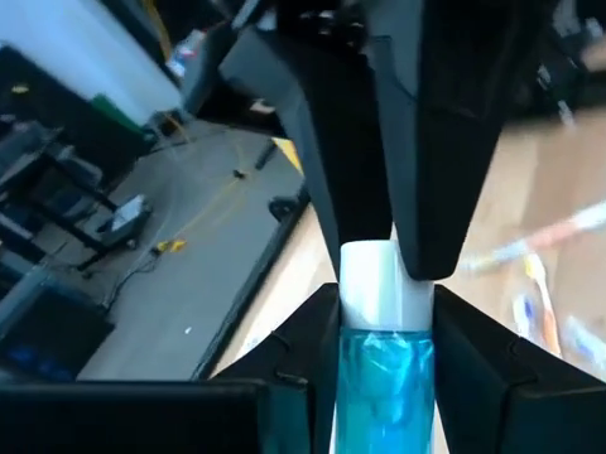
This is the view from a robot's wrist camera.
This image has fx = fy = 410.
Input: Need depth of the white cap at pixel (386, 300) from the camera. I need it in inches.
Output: Approximately 3.7 inches
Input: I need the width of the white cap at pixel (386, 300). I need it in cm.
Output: Approximately 2.2 centimetres
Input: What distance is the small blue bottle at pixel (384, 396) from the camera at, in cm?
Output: Approximately 9.0 centimetres
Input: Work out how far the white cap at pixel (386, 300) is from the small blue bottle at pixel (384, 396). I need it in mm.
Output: Approximately 21 millimetres
